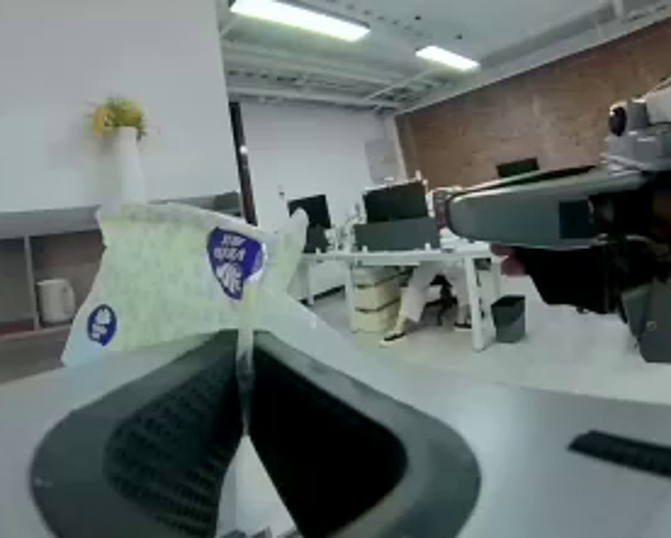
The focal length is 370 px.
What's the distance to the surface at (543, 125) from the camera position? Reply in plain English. The surface at (543, 125) sits 15.3 feet from the camera.
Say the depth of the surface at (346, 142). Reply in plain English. Looking through the camera, the surface at (346, 142) is about 16.6 feet away.
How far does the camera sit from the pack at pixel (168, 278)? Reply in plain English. Seen from the camera, the pack at pixel (168, 278) lies at a depth of 0.4 feet.
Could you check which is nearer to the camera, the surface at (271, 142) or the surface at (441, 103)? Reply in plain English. Checking the surface at (271, 142) against the surface at (441, 103), the one with less depth is the surface at (271, 142).
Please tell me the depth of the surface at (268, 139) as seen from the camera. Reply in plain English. The surface at (268, 139) is at a depth of 13.5 feet.
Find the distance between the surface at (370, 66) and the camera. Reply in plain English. The z-distance from the camera to the surface at (370, 66) is 13.5 feet.
